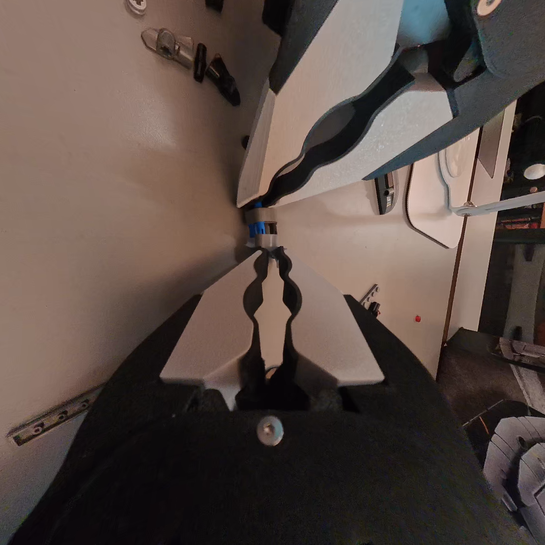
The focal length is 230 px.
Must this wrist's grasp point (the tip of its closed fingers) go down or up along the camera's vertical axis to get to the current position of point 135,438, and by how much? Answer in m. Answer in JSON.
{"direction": "down", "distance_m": 0.050}

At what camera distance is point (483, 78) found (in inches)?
3.23

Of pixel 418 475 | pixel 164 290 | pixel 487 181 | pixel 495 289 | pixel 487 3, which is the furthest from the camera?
pixel 495 289

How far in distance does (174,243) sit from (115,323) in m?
0.05

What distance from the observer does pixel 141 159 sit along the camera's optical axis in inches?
4.41

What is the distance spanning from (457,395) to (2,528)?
18.00 inches

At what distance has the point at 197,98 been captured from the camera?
0.407ft

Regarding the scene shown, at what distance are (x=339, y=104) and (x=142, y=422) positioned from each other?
11.7cm

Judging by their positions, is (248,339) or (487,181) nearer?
(248,339)

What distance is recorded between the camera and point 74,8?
0.09 meters

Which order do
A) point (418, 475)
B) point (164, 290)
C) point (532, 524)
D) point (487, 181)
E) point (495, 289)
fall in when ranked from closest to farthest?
point (418, 475)
point (164, 290)
point (532, 524)
point (487, 181)
point (495, 289)

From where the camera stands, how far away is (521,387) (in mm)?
287

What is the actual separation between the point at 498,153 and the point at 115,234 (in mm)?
626

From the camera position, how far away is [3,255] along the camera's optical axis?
0.292 ft

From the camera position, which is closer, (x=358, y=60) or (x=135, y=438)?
(x=135, y=438)

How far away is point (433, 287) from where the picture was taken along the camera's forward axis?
31.9 centimetres

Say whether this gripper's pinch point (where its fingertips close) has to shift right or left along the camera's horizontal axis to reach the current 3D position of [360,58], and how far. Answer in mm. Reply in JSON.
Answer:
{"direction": "right", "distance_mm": 28}

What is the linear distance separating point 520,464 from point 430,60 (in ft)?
1.43

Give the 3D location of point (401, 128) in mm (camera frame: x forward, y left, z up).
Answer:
(95, -54, 60)

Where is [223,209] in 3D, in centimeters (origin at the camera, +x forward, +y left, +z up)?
(13.8, 2.9, 3.8)

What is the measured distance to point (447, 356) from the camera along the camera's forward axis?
0.35 m

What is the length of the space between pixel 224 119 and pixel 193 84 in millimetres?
21

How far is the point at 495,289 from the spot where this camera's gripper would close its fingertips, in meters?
1.25

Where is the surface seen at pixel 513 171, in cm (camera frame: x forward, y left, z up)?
(158.9, -167.7, 69.9)

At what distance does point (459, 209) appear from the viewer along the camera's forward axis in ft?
0.98

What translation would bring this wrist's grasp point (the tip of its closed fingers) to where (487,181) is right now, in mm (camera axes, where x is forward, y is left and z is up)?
(254, -381, 147)

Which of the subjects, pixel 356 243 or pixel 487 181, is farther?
pixel 487 181
